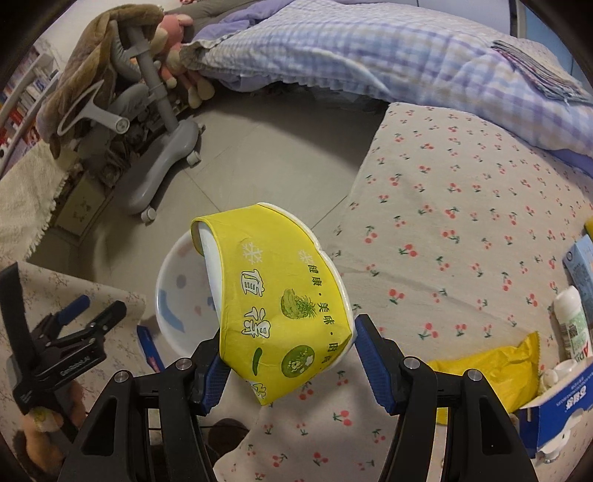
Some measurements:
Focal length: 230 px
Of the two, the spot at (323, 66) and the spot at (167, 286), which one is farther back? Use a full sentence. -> Measured from the camera, the farther of the spot at (323, 66) and the spot at (167, 286) is the spot at (323, 66).
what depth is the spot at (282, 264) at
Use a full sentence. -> The z-distance from the camera to the spot at (282, 264) is 0.102 meters.
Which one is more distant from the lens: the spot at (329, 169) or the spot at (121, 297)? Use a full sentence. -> For the spot at (329, 169) versus the spot at (121, 297), the deeper object is the spot at (329, 169).
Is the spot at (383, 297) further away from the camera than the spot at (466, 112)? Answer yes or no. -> no
